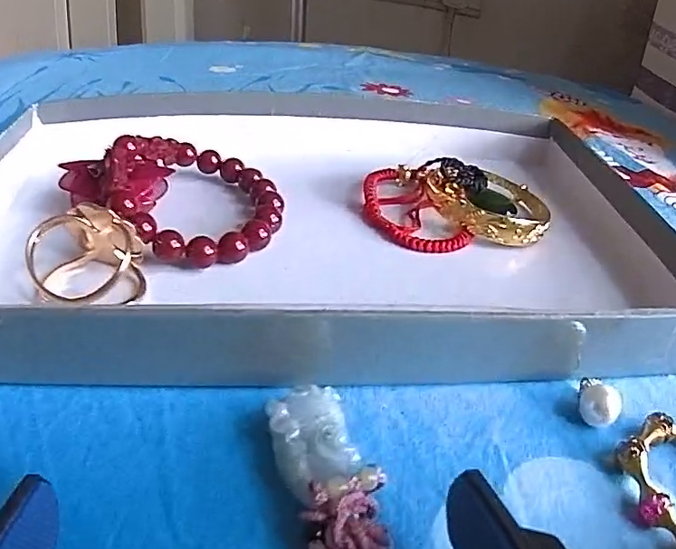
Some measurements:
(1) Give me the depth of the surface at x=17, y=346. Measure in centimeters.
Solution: About 13 cm.
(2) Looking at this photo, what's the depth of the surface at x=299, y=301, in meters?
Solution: About 0.19 m.
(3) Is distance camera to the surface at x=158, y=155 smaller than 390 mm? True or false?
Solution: True.
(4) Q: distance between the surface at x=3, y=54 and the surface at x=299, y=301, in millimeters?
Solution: About 900 mm.
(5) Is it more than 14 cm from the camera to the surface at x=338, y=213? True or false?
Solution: True.
